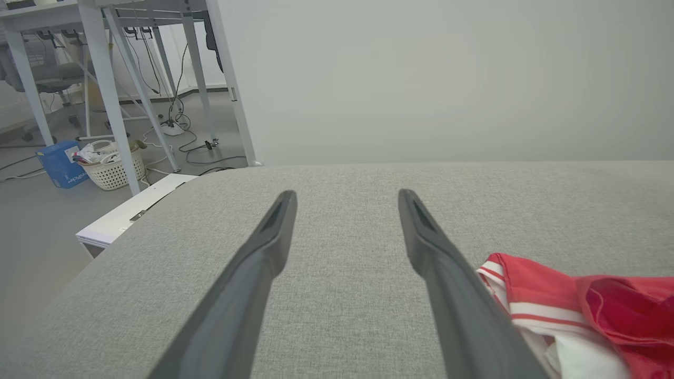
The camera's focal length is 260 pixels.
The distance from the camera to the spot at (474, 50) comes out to 0.531 m.
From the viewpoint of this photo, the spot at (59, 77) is 1.759 m away.
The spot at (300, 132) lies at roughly 0.695 m from the camera.
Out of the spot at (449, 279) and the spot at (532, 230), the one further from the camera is the spot at (532, 230).
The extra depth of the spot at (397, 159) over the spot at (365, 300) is 0.468 m.
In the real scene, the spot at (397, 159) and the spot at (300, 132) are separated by 0.271 m, point to point.
